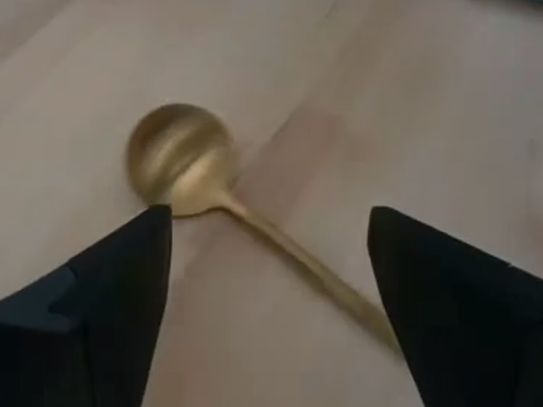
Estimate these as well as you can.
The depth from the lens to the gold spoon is 0.165 m.
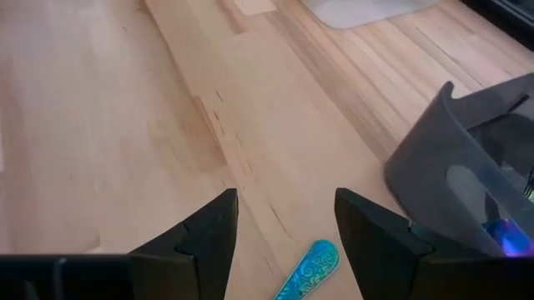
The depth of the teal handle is 0.174 m.
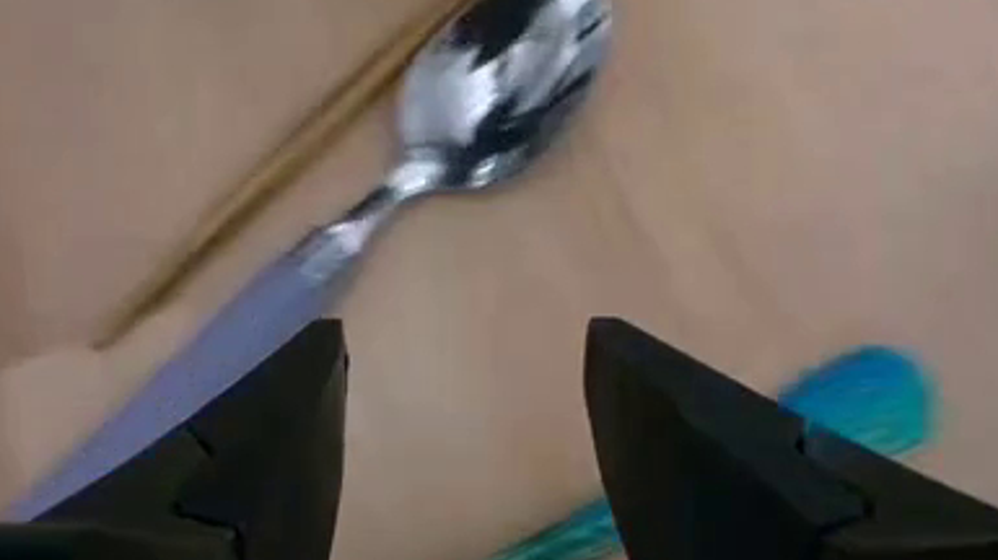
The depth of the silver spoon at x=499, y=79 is 0.173 m.
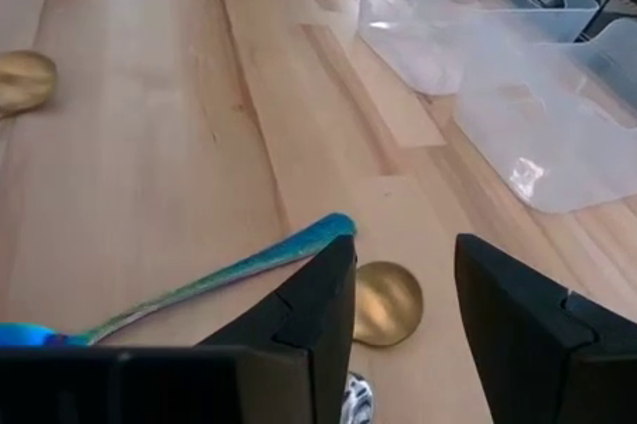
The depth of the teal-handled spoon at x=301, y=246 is 0.243 m.
